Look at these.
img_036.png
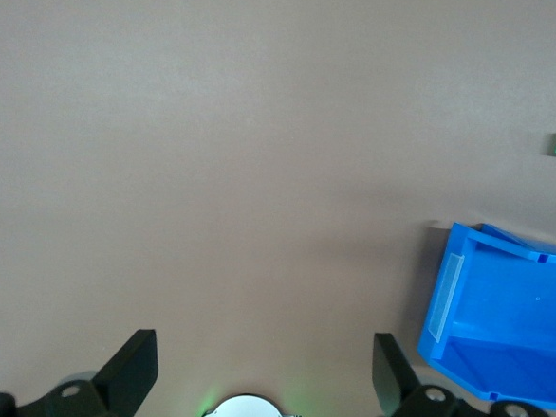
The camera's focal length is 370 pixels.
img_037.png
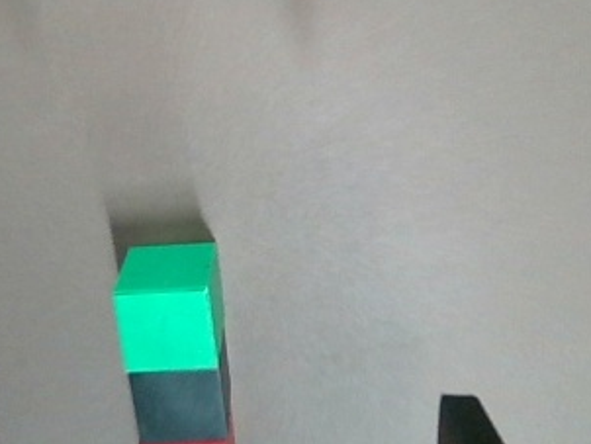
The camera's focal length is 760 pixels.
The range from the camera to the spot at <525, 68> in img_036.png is 57.7 cm.
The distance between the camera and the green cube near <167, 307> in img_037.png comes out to 24.7 cm.
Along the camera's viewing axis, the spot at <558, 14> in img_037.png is 26.4 cm out.
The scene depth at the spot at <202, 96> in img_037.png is 26.5 cm.
